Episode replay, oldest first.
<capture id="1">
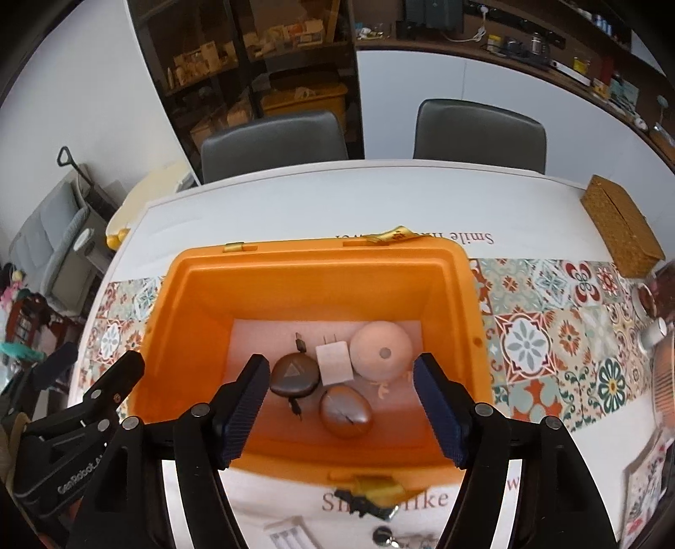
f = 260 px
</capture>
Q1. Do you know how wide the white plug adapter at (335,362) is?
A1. Just about 3.6 cm.

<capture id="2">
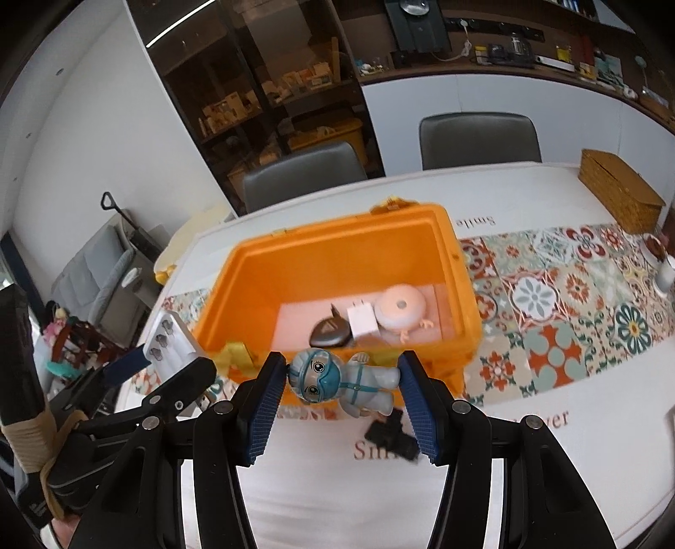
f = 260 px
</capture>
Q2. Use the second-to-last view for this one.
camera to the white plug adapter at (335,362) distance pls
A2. 28.2 cm or so.

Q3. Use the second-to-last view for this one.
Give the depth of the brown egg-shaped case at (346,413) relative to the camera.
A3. 24.7 cm from the camera.

